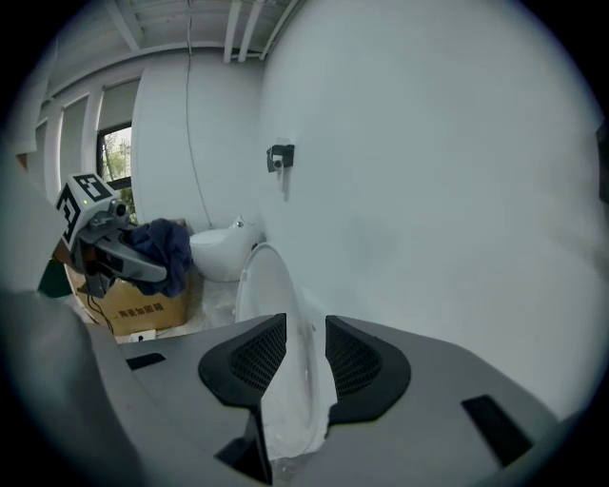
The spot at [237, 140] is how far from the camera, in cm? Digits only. 129.1
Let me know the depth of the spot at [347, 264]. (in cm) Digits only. 42.5
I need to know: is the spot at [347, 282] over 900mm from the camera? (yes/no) No.
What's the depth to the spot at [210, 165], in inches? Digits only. 50.6
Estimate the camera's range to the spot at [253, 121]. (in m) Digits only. 1.268
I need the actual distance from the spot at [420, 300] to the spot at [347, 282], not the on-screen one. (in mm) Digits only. 221
